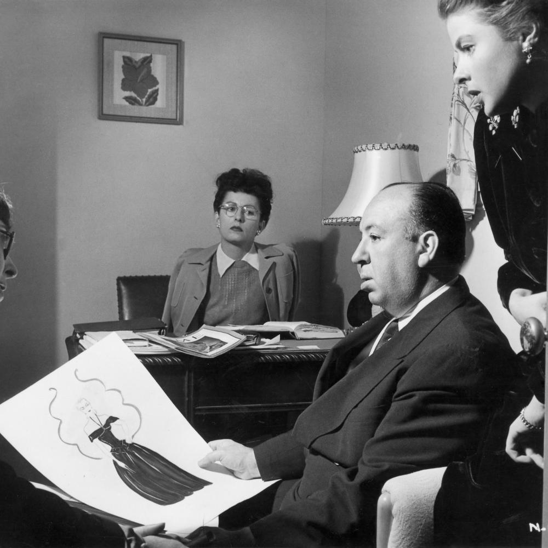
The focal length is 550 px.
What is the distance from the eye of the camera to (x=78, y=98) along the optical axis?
5.69 feet

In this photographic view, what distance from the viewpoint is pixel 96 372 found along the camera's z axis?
0.96 meters

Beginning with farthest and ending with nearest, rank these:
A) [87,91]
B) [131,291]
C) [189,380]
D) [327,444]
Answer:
1. [131,291]
2. [87,91]
3. [189,380]
4. [327,444]

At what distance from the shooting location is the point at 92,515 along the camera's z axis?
0.73m

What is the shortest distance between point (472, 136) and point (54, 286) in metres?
1.24

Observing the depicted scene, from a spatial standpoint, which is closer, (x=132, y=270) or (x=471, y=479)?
(x=471, y=479)

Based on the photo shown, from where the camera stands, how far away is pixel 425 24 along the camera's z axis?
0.95 metres

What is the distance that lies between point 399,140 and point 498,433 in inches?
34.4

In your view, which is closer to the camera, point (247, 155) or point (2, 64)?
point (2, 64)

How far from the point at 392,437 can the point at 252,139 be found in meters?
1.35

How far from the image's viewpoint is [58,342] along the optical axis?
5.28 ft

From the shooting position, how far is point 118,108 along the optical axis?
68.8 inches

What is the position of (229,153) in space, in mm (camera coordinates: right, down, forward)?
(-150, -405, 1843)

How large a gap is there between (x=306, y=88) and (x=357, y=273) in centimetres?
58

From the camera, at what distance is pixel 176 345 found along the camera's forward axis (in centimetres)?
134

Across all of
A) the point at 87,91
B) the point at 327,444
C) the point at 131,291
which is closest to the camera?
the point at 327,444

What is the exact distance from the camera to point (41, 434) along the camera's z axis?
0.90 m

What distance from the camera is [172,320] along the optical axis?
1912mm

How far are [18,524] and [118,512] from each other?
14cm

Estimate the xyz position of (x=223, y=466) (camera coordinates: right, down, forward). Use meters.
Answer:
(-0.09, 0.34, 0.98)

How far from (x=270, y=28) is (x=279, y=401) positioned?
102 centimetres

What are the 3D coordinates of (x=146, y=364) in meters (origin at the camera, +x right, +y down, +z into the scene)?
(-0.31, 0.22, 1.33)
